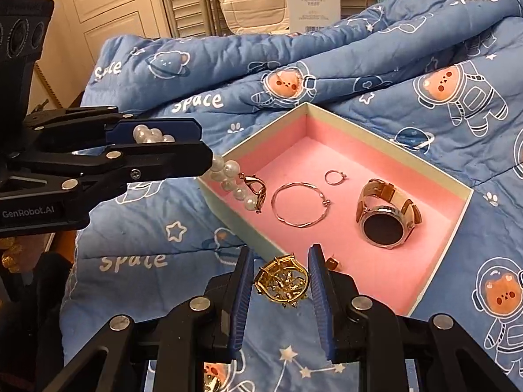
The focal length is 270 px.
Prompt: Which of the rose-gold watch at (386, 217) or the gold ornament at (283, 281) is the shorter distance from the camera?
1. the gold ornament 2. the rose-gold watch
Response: 1.

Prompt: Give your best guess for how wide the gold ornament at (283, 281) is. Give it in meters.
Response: 0.021m.

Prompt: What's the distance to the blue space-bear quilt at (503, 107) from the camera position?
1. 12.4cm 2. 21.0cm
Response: 2.

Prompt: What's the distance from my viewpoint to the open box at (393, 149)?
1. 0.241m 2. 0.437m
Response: 1.

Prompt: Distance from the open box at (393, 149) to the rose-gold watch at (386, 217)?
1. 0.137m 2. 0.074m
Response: 2.

